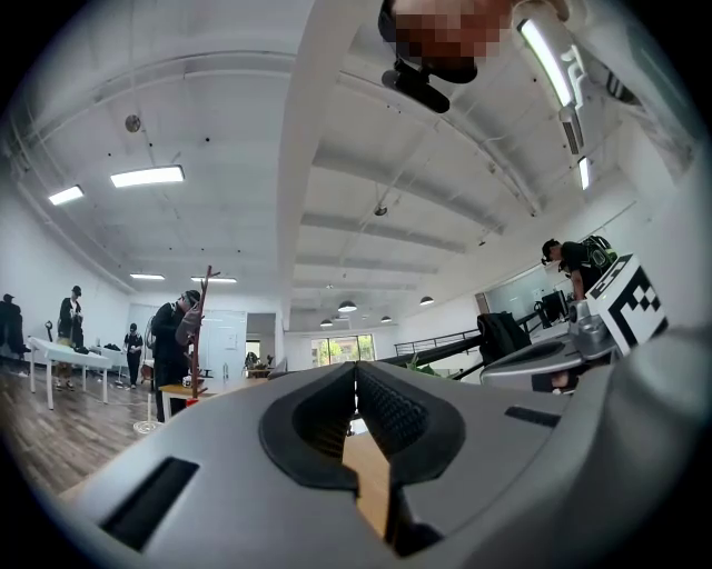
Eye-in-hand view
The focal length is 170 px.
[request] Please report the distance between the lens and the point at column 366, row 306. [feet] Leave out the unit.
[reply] 25.0
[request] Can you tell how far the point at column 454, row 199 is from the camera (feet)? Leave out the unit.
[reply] 10.8
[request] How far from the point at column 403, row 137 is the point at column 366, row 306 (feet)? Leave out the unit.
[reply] 21.3
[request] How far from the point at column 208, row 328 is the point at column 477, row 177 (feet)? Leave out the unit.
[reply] 26.5
